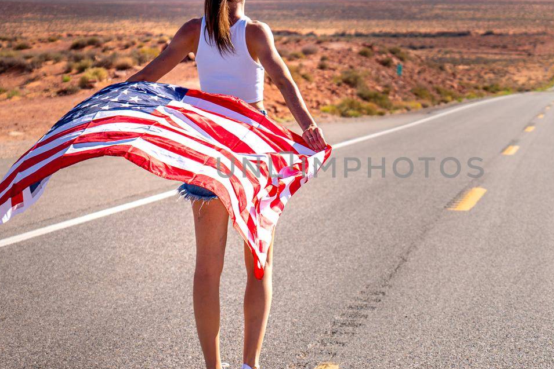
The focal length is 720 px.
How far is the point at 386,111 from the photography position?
76.3 ft

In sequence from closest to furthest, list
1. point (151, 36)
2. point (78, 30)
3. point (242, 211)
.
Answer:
point (242, 211)
point (151, 36)
point (78, 30)

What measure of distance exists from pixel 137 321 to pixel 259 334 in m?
1.32

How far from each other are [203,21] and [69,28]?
224 ft

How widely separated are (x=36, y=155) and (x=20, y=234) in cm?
365

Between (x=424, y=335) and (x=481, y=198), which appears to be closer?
(x=424, y=335)

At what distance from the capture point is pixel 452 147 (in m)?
12.8

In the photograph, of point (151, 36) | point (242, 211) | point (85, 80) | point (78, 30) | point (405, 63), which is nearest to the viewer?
point (242, 211)

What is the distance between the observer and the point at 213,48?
3.24 metres

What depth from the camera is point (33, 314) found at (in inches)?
180

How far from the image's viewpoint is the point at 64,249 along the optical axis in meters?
6.01

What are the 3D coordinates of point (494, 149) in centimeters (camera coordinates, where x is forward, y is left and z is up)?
(1253, -387, 63)

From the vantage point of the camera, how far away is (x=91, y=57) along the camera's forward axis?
2499 cm

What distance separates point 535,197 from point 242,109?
5874 millimetres

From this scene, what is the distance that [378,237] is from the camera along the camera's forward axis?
254 inches

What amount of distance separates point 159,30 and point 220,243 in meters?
66.0

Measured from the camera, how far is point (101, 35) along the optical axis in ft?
140

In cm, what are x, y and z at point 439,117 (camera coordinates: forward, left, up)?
(1981, -454, 188)

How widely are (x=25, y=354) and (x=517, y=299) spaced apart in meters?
3.03

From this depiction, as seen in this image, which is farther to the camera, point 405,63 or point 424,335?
point 405,63

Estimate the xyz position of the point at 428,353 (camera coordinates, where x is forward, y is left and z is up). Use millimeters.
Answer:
(3892, -828, -921)

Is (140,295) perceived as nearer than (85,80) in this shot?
Yes

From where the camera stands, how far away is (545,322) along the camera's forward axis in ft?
14.1
